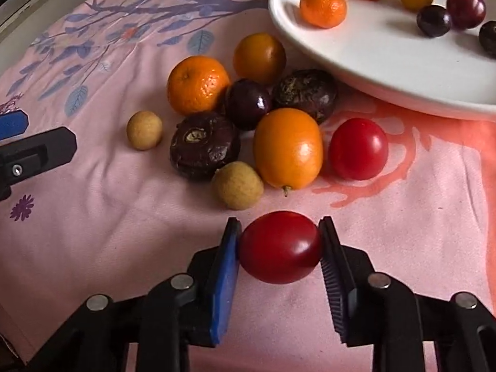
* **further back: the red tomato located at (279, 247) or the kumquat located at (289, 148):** the kumquat
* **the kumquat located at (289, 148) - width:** 0.03 metres
